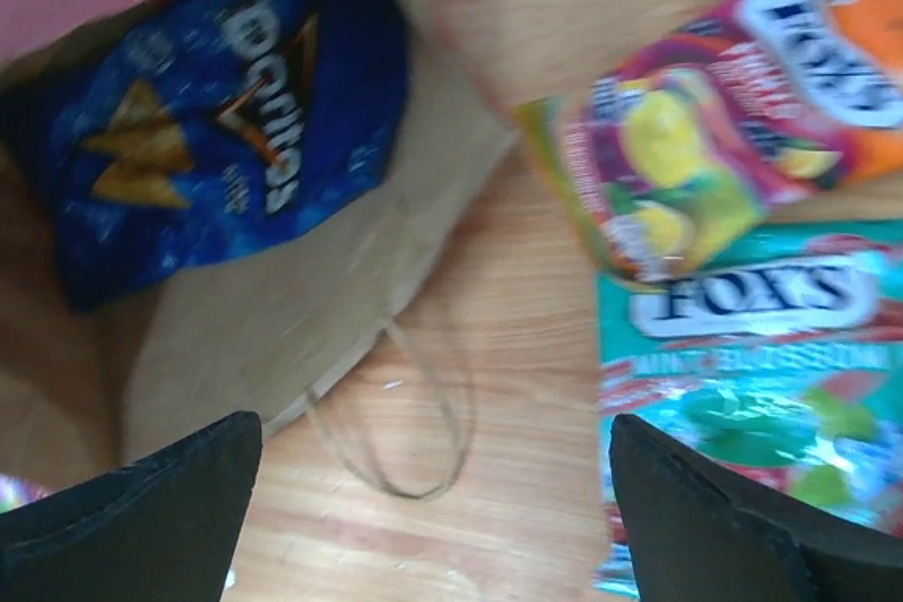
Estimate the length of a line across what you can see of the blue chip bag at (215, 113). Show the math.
Physical size: about 16.2 cm
Opposite edges: (166, 8), (275, 242)
Apparent size = sqrt((275 - 166)^2 + (242 - 8)^2) = 258 px
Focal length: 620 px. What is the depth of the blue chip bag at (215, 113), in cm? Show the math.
Distance from the camera = focal length * physical size / apparent size = 620 * 16.2 / 258 = 38.9 cm
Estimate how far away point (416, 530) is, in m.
0.329
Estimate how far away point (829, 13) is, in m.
0.263
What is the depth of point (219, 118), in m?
0.405
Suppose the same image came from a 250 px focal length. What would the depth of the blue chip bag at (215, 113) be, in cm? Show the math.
Distance from the camera = focal length * physical size / apparent size = 250 * 16.2 / 258 = 15.7 cm
